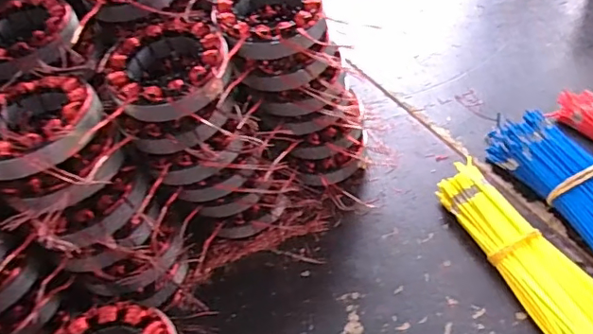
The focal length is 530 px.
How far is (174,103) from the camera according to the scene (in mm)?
365

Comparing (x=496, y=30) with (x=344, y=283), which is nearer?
(x=344, y=283)

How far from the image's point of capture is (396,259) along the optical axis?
46.3cm

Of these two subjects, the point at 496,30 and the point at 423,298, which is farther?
the point at 496,30

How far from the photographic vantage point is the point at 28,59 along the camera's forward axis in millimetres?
423

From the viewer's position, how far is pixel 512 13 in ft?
2.19

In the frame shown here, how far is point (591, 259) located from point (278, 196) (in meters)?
0.27

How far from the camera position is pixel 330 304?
449 mm

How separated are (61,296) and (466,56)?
0.49 m

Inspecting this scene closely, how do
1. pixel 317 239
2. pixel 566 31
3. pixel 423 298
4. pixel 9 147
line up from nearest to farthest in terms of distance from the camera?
pixel 9 147 < pixel 423 298 < pixel 317 239 < pixel 566 31

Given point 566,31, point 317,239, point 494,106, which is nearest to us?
point 317,239

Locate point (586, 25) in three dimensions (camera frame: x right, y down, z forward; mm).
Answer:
(372, -181, 636)

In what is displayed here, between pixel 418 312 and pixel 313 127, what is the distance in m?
0.18

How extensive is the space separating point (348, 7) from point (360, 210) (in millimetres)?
357

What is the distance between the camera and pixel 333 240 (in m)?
0.49

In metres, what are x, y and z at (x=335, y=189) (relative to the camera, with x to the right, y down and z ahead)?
(0.038, 0.021, 0.508)

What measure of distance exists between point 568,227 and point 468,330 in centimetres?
13.4

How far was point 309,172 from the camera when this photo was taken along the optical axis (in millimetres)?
507

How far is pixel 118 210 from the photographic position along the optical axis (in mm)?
391

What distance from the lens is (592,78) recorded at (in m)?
0.57

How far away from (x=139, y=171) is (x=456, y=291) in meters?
0.27

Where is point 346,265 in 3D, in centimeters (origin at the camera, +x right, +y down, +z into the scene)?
(4.5, 8.6, 47.0)

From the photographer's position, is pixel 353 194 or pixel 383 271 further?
pixel 353 194
